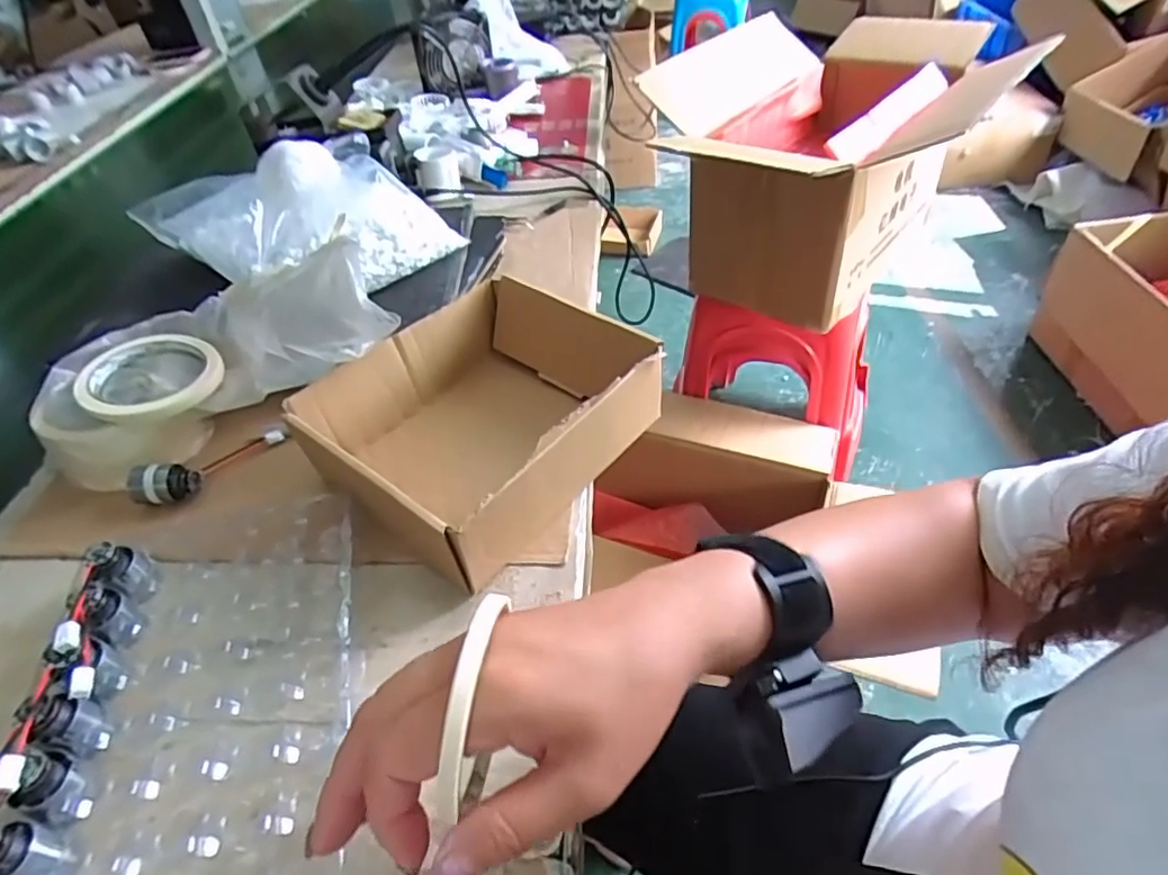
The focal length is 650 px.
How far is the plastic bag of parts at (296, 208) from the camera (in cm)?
57.7
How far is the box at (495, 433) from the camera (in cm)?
47.8
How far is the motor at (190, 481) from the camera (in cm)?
48.8
